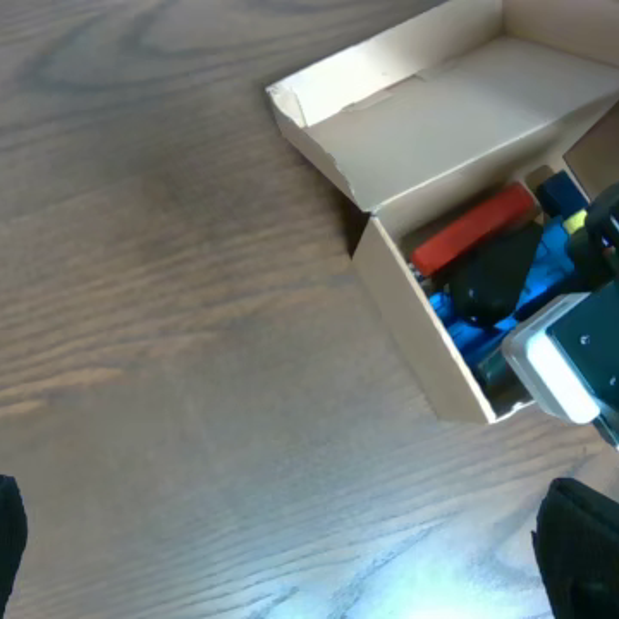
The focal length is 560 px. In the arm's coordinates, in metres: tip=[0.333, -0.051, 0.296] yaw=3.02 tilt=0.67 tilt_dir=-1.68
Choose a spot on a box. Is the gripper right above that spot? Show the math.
Box: pixel (496, 91)
Where the gripper would land: (273, 450)
Offset right in the picture ≈ 0.146 m
Offset up in the picture ≈ 0.237 m
Picture right, in the arm's axes = (cos(yaw), sin(yaw)) = (cos(3.02), sin(3.02)) = (-0.993, 0.121)
Picture up, in the arm's axes = (-sin(yaw), cos(yaw)) = (-0.121, -0.993)
Move = offset right · picture right + offset up · picture up = 0.146 · (-0.993, 0.121) + 0.237 · (-0.121, -0.993) = (-0.174, -0.218) m
Goal = tip + move = (0.333, -0.051) + (-0.174, -0.218) = (0.159, -0.269) m
Length of the move = √((-0.174)² + (-0.218)²) = 0.279 m
Lined up (within 0.02 m)? 0.279 ≥ 0.02, so no
